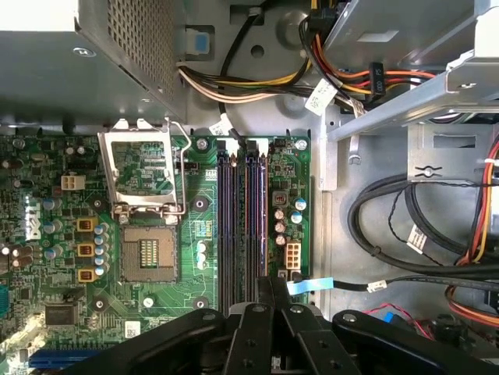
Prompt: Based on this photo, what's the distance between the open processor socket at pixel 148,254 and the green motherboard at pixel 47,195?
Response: I'd say 8.5 centimeters.

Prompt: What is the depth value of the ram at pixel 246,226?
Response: The depth is 22.2 centimeters.

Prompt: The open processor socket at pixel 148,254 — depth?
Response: Approximately 22.7 centimeters.

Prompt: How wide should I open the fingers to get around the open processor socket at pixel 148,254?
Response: About 4.0 centimeters across.

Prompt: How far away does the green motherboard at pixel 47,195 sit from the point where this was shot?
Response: Somewhere near 22.4 centimeters.

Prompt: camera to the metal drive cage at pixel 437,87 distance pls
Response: It's about 9.7 centimeters away.

